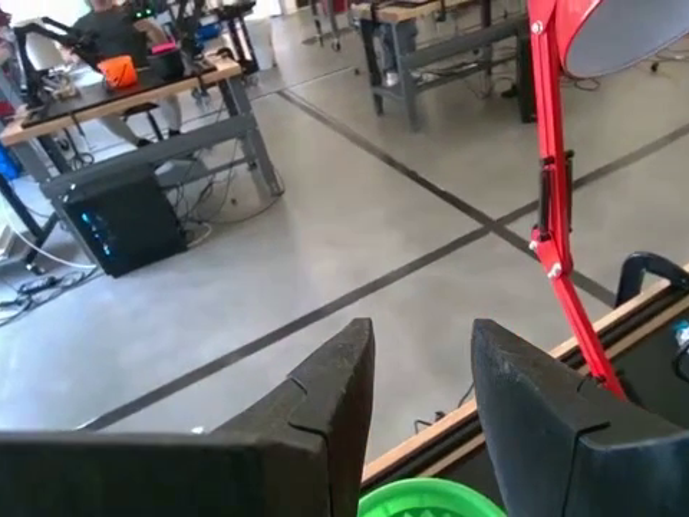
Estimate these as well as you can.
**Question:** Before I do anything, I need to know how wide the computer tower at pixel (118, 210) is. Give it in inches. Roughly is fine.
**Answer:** 20 inches.

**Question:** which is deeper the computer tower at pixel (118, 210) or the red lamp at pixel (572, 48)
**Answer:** The computer tower.

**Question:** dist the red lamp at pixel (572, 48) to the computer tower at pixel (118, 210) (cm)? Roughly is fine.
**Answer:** 280 centimetres.

